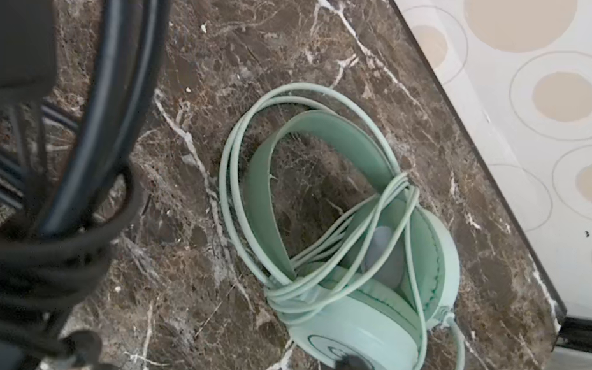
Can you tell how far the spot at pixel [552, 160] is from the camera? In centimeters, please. It's 56.6 cm away.
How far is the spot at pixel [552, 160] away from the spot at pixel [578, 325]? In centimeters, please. About 24.3 cm apart.
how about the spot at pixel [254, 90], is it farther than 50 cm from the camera No
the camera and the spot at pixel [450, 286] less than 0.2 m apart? No
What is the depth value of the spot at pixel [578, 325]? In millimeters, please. Estimated at 674 mm.
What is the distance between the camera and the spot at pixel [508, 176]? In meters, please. The spot at pixel [508, 176] sits about 0.612 m away.
